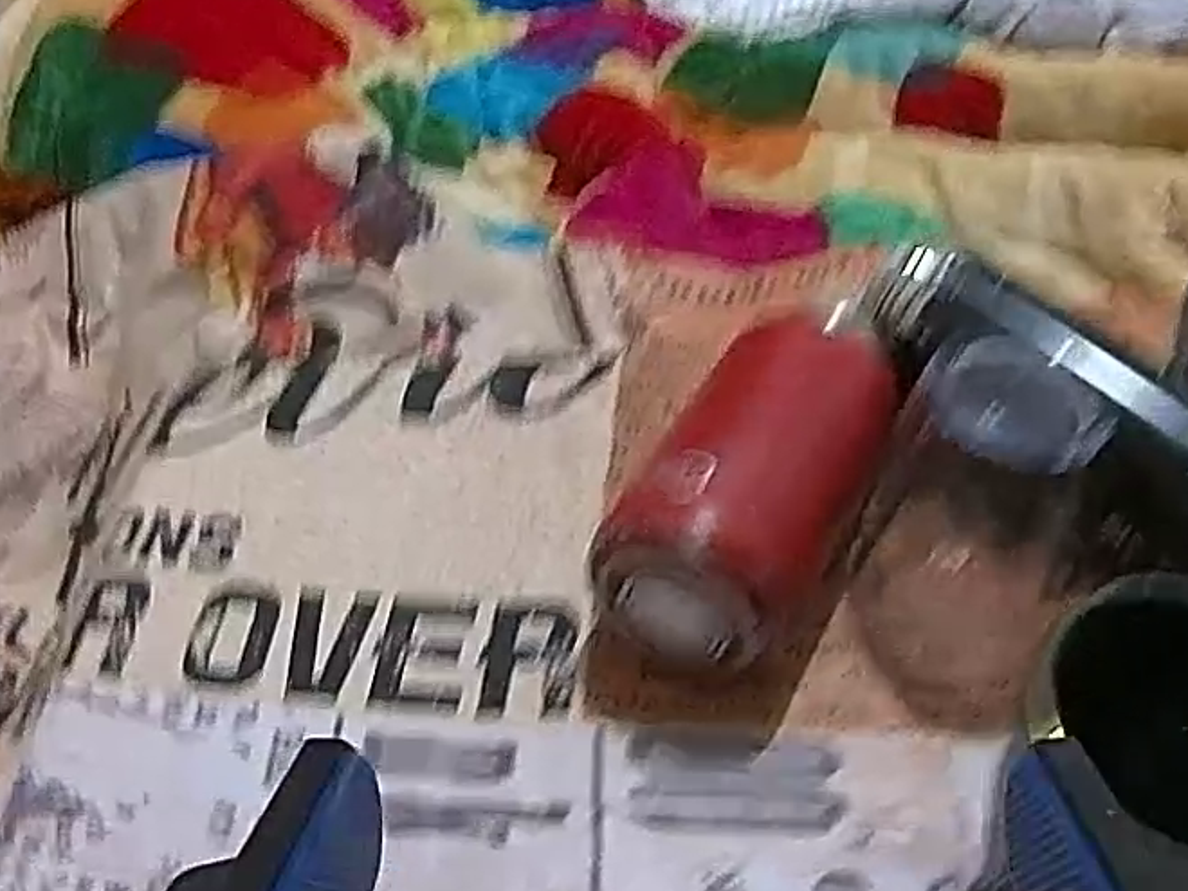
the red bottle at <716, 545> real width: 2.2 in
the red bottle at <716, 545> range from camera: 11.0 in
